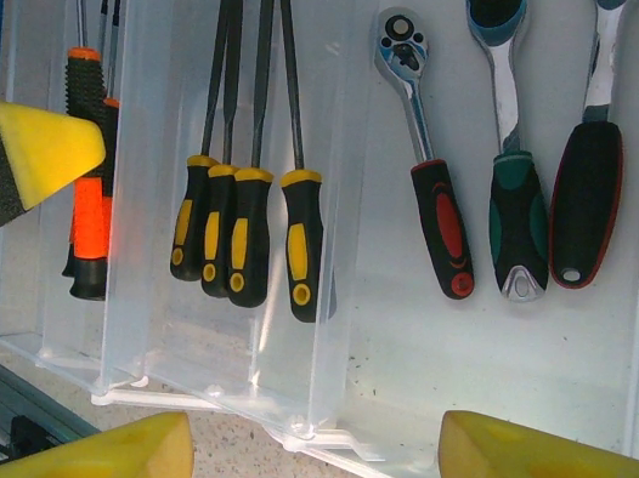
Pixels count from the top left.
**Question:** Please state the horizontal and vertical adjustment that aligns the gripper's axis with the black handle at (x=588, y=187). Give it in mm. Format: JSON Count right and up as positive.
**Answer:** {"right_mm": 110, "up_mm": 15}

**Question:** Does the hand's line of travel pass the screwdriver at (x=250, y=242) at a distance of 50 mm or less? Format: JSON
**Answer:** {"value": true}

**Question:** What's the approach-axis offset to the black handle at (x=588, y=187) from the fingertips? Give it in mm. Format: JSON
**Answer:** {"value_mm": 113}

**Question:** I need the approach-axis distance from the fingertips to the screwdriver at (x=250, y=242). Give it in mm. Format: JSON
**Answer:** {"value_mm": 120}

